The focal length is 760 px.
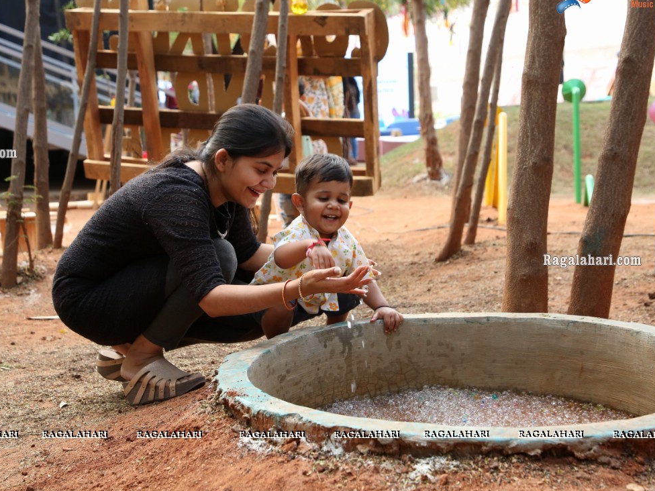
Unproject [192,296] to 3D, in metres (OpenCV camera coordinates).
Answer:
(-0.42, 0.16, 2.36)

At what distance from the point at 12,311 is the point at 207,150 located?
2659 mm

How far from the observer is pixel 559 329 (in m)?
2.56

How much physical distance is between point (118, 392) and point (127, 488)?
40.5 inches

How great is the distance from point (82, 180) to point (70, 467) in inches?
472

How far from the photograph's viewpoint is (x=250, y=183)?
2426mm

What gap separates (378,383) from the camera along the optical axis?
2687 mm

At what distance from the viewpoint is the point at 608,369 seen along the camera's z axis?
8.21 ft

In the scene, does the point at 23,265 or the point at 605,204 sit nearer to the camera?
the point at 605,204

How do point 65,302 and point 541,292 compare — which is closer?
point 65,302

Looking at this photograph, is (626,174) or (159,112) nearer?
(626,174)

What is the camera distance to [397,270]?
554cm

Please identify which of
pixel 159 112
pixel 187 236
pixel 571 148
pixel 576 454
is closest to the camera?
pixel 576 454

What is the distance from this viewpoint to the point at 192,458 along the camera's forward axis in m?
1.92

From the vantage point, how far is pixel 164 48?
4.87 m

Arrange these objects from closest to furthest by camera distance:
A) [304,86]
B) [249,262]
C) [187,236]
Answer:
[187,236] < [249,262] < [304,86]

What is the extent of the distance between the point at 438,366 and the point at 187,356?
119cm

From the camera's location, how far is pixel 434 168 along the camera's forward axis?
1123cm

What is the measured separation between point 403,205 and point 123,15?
6.26m

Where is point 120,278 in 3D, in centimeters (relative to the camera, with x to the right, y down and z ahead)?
(-69, 11, 252)

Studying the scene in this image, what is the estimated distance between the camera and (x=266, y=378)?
7.68 ft

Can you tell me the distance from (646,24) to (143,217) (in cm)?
214

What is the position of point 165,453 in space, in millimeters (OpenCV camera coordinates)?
(-430, 551, 2014)
